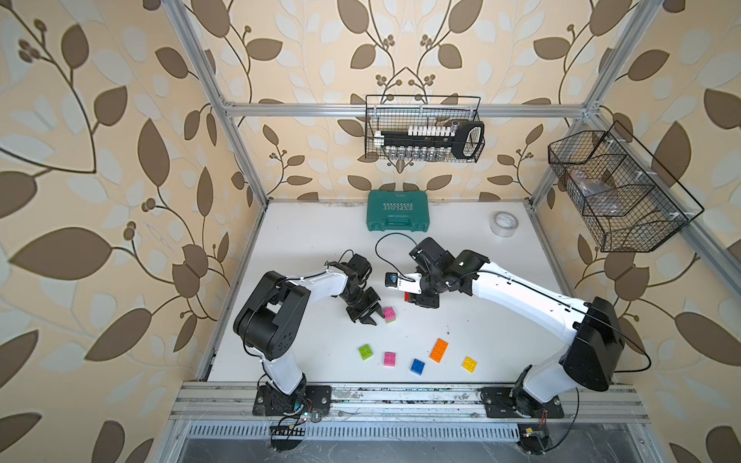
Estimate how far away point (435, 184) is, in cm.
119.5
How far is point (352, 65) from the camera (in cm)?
84.4
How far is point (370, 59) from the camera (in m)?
0.827
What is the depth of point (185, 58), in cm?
79.3
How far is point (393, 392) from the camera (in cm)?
77.6
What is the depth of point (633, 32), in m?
0.751
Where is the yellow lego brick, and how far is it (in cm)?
(469, 364), 81.4 cm
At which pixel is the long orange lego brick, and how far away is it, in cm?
(439, 348), 83.8 cm
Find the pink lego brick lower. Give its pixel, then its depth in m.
(389, 357), 0.820 m
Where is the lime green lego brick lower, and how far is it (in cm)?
(365, 352), 82.4 cm
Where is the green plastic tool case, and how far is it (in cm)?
(387, 210), 114.2 cm
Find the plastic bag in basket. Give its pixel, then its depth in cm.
(599, 196), 70.9 cm
